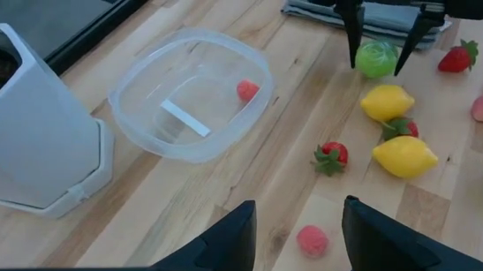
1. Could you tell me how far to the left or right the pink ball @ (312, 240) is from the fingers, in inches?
1.1 inches to the right
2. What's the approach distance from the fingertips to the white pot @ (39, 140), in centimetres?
13.5 centimetres
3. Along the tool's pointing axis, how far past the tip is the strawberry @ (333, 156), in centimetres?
18.3 centimetres
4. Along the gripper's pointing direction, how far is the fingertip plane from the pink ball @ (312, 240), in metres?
0.128 metres
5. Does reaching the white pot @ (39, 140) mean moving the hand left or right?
left
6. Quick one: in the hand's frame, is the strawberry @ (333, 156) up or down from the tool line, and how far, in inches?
1.6 inches down
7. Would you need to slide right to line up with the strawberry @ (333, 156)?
yes
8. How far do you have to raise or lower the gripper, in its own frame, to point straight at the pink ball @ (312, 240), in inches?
4.1 inches down
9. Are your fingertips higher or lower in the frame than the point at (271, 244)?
higher
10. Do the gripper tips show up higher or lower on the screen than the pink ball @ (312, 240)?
higher
